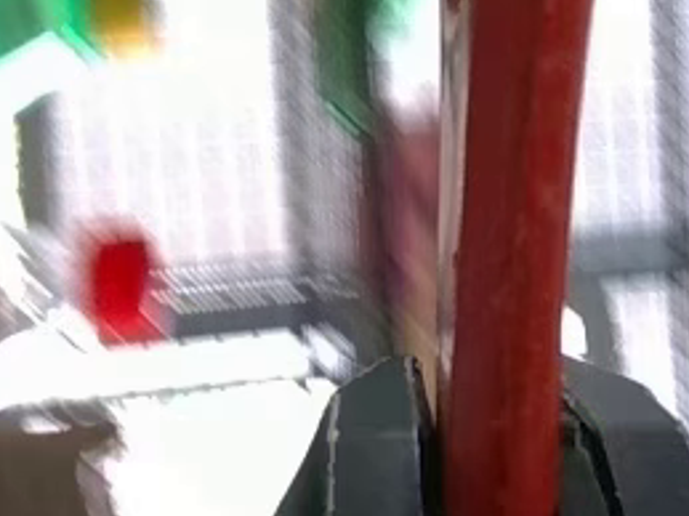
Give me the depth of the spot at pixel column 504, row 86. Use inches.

The spot at pixel column 504, row 86 sits about 2.5 in away.

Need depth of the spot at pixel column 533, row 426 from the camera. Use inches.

Somewhere near 2.6 in.

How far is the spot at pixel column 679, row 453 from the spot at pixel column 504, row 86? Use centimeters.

About 3.1 cm.

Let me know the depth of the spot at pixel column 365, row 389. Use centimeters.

Somewhere near 8.4 cm.

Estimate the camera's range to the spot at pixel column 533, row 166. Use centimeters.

The spot at pixel column 533, row 166 sits about 6.4 cm away.

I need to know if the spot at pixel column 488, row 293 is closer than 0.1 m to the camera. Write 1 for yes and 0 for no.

1

